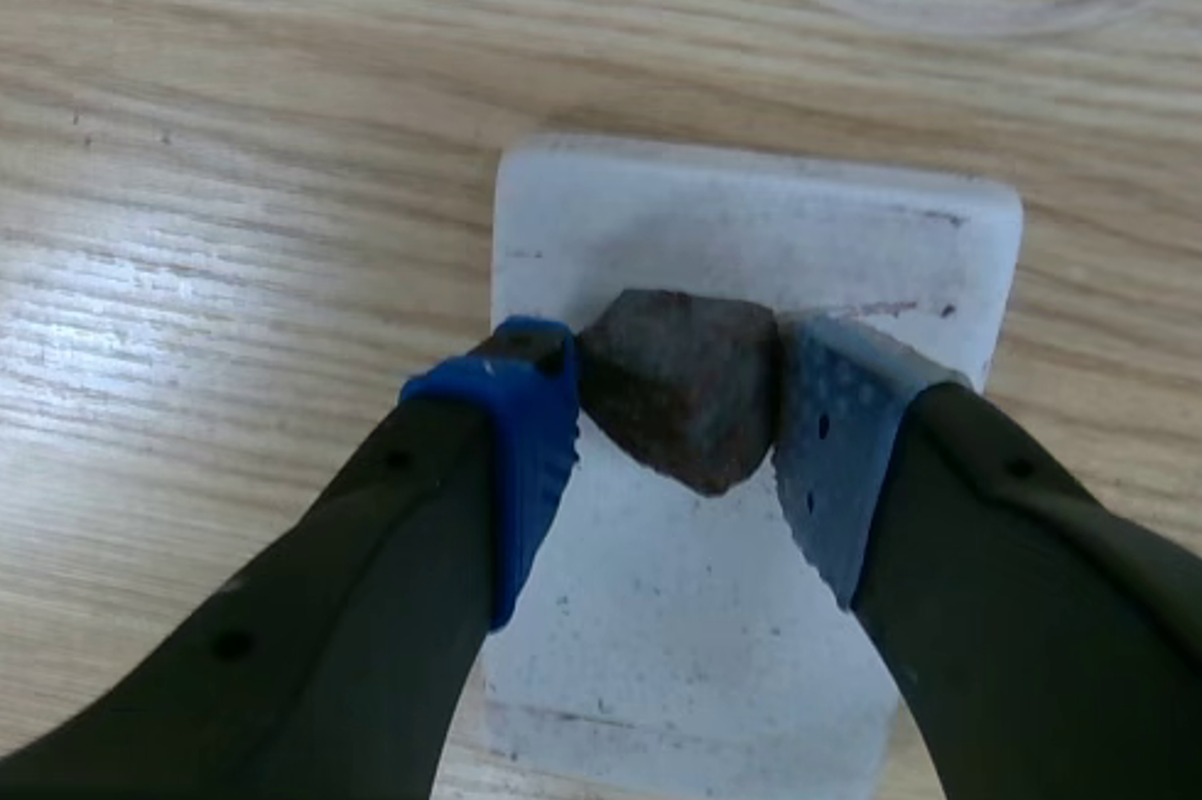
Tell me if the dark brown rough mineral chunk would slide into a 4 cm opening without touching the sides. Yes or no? Yes
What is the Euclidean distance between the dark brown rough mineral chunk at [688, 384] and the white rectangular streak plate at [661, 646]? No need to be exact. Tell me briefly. Just about 4 cm.
